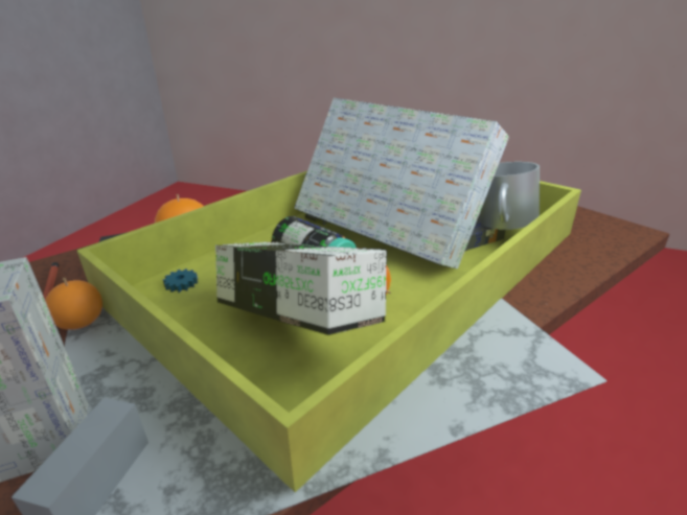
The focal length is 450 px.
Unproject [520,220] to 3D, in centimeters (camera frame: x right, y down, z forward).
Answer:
(25.7, -5.3, 65.2)

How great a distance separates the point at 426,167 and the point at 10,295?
493 mm

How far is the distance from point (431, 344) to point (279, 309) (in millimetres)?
158

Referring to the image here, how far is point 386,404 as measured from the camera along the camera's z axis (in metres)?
0.42

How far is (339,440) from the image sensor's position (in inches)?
14.88

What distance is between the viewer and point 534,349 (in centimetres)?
49.2

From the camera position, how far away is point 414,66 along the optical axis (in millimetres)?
2526

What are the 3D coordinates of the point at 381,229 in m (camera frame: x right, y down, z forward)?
(0.055, -0.041, 0.653)

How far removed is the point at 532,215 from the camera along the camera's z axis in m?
0.66

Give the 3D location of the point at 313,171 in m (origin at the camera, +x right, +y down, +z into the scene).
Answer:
(-0.051, -0.144, 0.749)

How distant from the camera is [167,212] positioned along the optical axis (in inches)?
26.22

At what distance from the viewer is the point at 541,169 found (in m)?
2.54

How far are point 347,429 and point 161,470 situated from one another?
0.519ft

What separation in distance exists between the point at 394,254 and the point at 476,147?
0.19 metres

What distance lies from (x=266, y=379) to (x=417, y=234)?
28.9cm

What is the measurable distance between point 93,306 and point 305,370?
0.27 metres

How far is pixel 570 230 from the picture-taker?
72.6 centimetres

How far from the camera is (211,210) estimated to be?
0.67m
